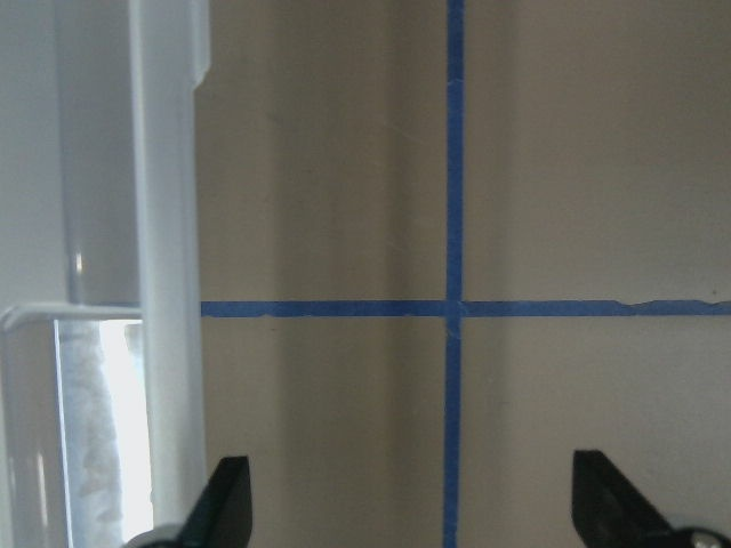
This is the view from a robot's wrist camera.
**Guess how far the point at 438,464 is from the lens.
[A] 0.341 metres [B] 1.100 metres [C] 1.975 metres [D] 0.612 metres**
A

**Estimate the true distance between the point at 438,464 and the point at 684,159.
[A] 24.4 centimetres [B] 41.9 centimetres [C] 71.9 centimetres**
A

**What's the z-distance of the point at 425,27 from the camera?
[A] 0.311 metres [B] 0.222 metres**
A

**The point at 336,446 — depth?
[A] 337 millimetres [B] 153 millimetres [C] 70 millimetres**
A

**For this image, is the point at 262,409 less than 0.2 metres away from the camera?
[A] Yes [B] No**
B

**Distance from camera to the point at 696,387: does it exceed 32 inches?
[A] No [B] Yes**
A

